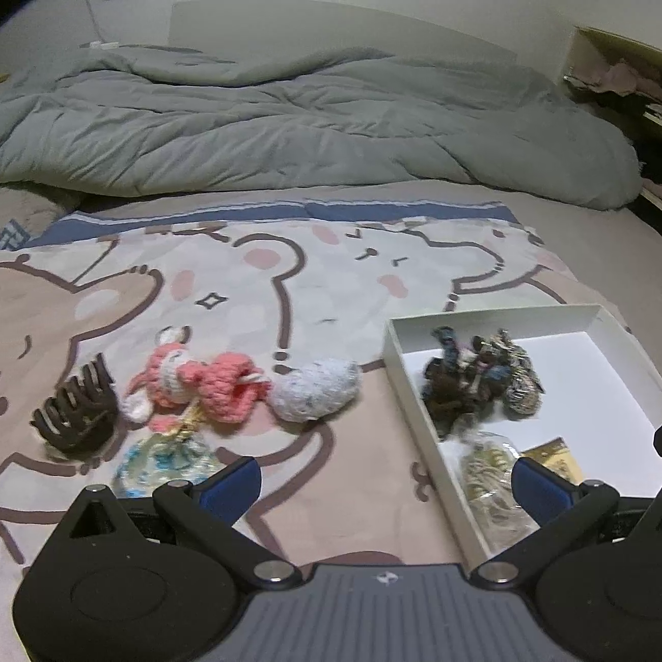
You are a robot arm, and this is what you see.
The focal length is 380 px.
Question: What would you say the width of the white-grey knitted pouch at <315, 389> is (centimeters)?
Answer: 4.7 centimeters

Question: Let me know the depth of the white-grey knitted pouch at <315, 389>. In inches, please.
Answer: 11.8 inches

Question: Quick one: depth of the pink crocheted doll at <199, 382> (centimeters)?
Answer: 27.3 centimeters

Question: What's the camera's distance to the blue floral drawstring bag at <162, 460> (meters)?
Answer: 0.231 meters

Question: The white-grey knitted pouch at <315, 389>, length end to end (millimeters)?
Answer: 83 millimeters

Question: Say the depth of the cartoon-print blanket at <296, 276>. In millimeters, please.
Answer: 438 millimeters

